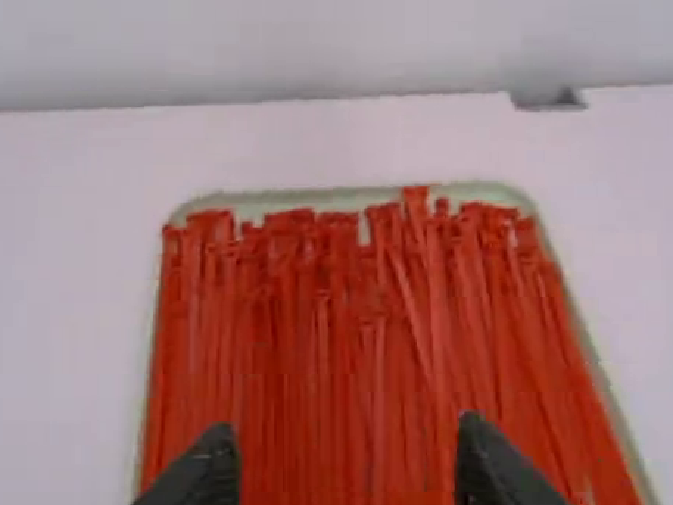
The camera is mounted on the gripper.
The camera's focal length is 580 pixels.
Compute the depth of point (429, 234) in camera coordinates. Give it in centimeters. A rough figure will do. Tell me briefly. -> From the lens, point (429, 234) is about 39 cm away.
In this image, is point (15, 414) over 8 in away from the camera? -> yes
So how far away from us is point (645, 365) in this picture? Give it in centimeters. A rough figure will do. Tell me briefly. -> The camera is separated from point (645, 365) by 35 cm.
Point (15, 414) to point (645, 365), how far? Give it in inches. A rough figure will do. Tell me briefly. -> Straight-line distance, point (15, 414) to point (645, 365): 14 in.
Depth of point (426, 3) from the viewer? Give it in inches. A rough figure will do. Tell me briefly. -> From the viewpoint of this photo, point (426, 3) is 18 in away.
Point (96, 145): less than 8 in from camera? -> no
